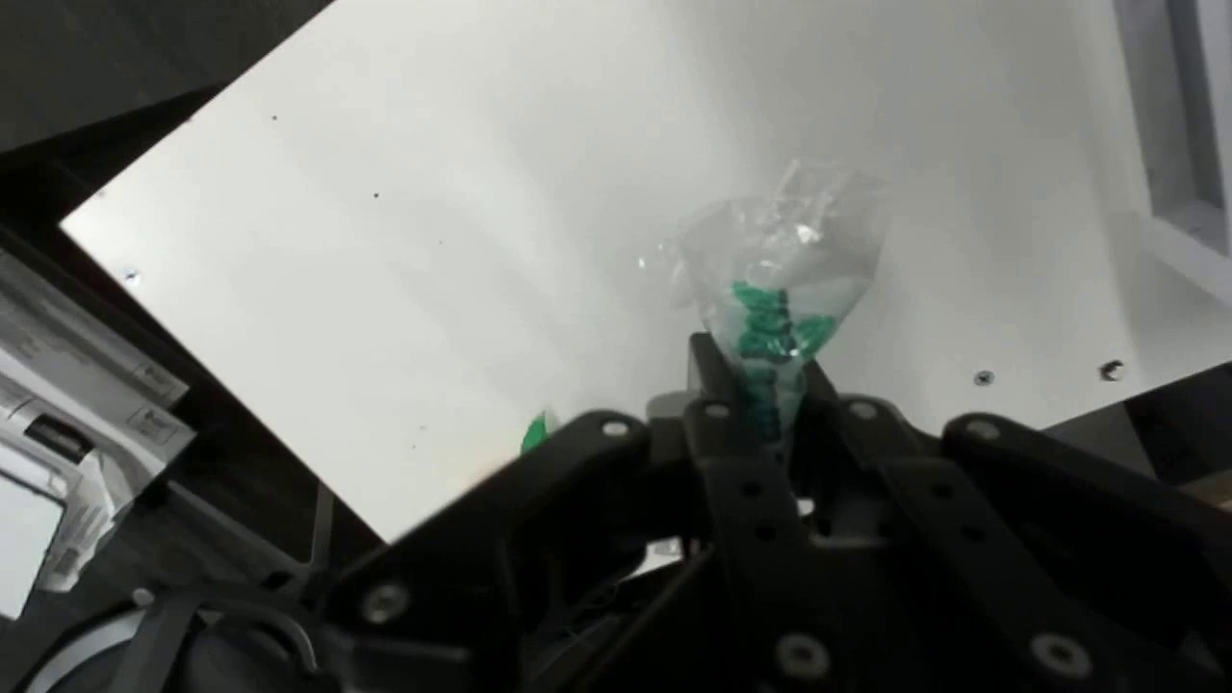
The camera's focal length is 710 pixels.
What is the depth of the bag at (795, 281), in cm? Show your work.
Actual size ≈ 4.3 cm
Endpoints: (716, 343), (878, 217)
Size in pixels = √((878 - 716)² + (343 - 217)²) = 205 px
Distance = focal length × actual size / size in pixels = 710 × 4.3 / 205 = 14.9 cm
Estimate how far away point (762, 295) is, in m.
0.138
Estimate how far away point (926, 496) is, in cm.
9.5
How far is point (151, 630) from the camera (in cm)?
81.7
